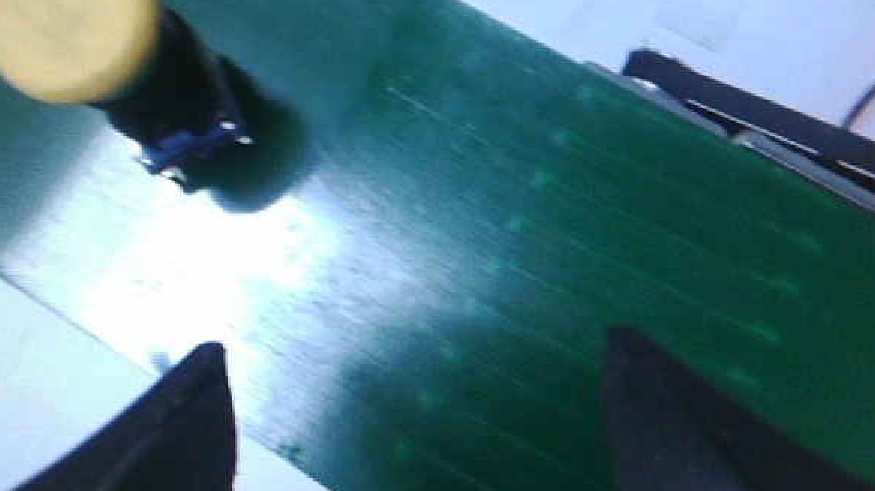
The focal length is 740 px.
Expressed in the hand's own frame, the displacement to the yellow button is 7.4 centimeters to the left, 5.1 centimeters up and 6.0 centimeters forward.
